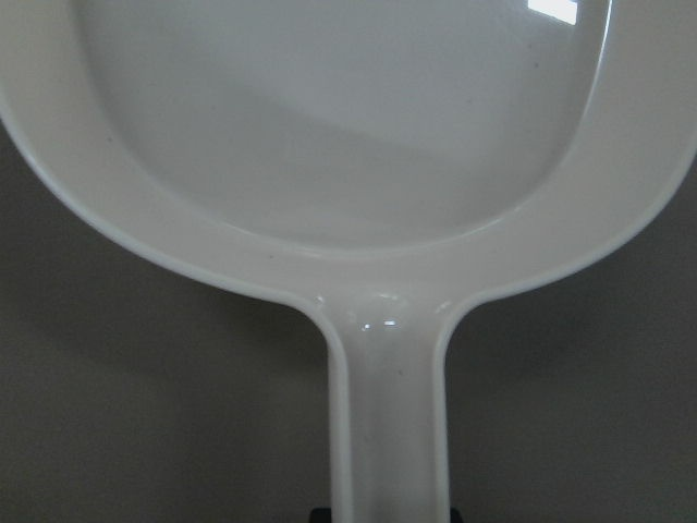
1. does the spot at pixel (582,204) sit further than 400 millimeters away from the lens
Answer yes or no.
no
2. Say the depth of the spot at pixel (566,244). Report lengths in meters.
0.155
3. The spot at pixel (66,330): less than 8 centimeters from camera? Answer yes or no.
no
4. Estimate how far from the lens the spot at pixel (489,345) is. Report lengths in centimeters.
22.7
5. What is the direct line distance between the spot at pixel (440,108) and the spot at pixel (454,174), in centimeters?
2.7
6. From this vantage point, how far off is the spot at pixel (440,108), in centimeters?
19.7
